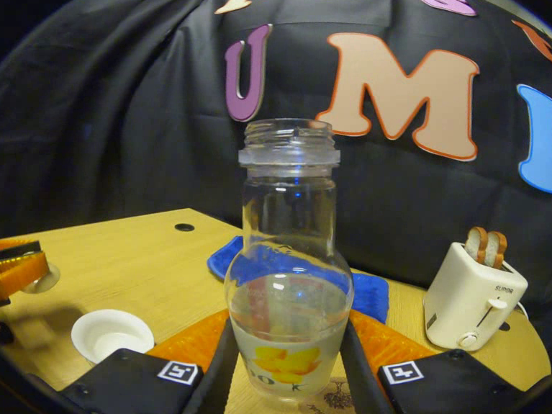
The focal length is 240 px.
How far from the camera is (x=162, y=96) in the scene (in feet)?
2.55

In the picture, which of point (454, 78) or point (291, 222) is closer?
point (291, 222)

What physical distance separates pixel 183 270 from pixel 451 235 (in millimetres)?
536

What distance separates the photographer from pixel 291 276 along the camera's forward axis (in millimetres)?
91

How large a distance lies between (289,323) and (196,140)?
2.377ft

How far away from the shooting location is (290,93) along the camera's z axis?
20.04 inches

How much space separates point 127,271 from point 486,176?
2.324 ft

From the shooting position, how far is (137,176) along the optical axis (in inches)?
34.47

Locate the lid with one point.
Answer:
(42, 279)

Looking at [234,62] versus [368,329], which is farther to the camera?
[234,62]

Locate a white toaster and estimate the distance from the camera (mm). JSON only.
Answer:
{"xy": [474, 299], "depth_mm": 189}

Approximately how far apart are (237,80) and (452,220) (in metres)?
0.67

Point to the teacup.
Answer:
(112, 335)

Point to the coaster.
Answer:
(328,401)

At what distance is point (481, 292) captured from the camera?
7.23 inches

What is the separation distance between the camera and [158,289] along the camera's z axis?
0.30 meters

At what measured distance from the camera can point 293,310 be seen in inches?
3.42

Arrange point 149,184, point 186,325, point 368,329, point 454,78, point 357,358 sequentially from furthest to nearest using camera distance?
point 149,184 > point 454,78 > point 186,325 > point 368,329 > point 357,358

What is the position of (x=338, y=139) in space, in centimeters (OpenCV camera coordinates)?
(13.4, -16.8, 47.3)

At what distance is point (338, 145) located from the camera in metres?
0.48

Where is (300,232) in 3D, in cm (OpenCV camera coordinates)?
(1.0, 1.1, 9.0)
